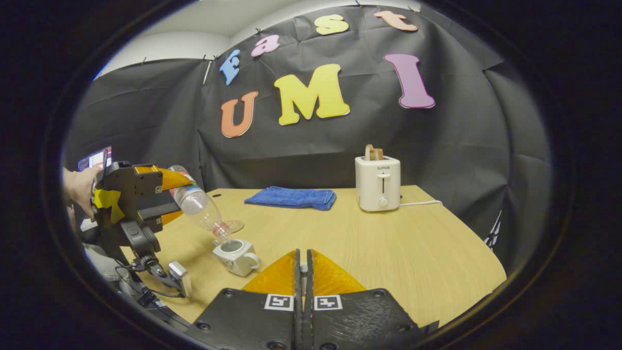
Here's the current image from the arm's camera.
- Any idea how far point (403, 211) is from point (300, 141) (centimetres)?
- about 55.1cm
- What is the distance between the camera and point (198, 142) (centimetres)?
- about 104.4cm
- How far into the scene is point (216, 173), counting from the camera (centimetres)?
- about 102.8cm
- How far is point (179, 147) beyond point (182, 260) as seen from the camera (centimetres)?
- about 67.9cm
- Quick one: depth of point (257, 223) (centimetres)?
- about 45.1cm
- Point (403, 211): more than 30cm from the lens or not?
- yes
